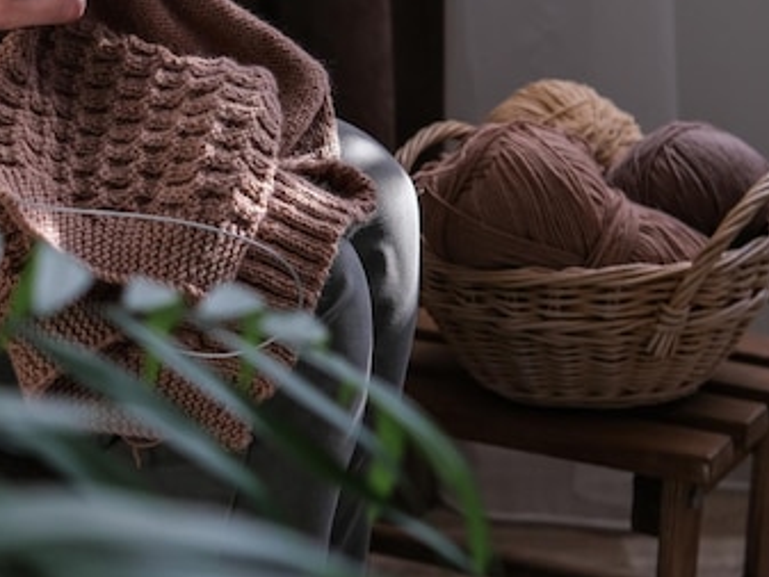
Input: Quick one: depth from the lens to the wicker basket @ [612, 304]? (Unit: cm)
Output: 200.2 centimetres
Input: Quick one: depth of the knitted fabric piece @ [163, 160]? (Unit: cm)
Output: 165.2 centimetres
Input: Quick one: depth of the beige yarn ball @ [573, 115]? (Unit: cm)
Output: 221.8 centimetres
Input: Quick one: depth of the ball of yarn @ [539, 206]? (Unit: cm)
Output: 202.9 centimetres
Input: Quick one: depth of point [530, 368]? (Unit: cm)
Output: 203.7 centimetres
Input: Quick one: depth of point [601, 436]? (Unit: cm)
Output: 201.9 centimetres
